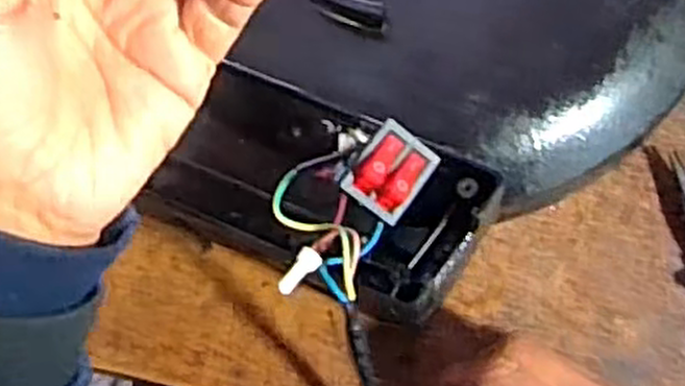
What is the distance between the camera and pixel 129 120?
294 millimetres

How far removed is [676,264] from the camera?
420 millimetres

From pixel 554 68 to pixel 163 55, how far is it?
0.567 feet

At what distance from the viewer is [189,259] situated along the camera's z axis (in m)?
0.447

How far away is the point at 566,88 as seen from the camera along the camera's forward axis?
0.368m

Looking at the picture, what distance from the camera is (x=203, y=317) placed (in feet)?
1.441

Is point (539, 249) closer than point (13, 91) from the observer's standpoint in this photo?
No

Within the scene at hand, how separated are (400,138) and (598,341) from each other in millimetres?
174

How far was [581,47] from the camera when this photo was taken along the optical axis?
368mm

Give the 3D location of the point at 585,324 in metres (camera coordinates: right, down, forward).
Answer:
(0.123, 0.067, 0.413)

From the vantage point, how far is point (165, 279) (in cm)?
44.7

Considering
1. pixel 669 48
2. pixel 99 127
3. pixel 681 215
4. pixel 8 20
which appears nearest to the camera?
pixel 8 20

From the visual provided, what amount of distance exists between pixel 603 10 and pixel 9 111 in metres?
0.249

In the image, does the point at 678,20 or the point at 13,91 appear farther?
the point at 678,20

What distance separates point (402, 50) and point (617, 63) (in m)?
0.098

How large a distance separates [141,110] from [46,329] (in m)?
0.095

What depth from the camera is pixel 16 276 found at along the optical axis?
1.028 ft

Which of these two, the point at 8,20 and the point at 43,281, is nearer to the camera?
the point at 8,20

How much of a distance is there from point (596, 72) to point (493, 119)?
0.168 feet

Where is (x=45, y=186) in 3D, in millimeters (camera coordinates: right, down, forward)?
(-97, -2, 285)

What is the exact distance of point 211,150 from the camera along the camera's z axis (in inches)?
16.18

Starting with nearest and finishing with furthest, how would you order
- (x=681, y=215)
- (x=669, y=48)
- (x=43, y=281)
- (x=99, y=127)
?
(x=99, y=127) < (x=43, y=281) < (x=669, y=48) < (x=681, y=215)

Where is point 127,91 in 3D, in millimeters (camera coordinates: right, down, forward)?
(-74, -35, 296)
